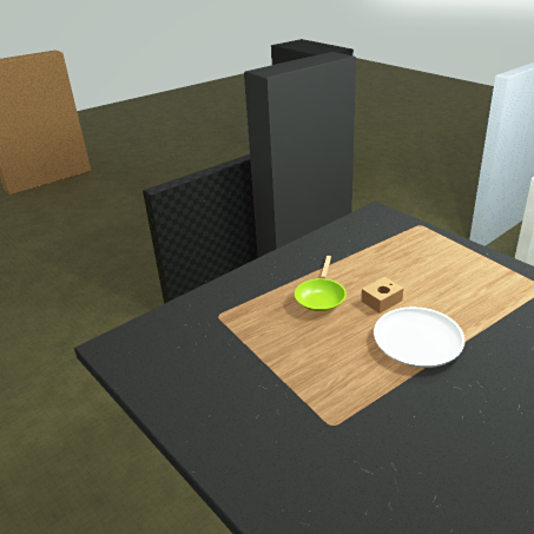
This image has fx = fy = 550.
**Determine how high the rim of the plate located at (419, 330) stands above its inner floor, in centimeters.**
1.6

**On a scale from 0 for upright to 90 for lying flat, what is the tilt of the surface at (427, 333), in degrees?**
90

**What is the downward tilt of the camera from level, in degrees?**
33

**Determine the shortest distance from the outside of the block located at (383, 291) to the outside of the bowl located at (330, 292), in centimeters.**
3.3

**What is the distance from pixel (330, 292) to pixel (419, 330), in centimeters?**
21.2

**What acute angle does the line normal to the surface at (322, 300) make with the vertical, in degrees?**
1

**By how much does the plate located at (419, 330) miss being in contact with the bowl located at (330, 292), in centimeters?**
8.8

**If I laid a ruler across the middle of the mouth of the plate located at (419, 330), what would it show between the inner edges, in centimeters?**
16.2

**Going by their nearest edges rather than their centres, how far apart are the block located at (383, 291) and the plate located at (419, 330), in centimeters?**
2.5

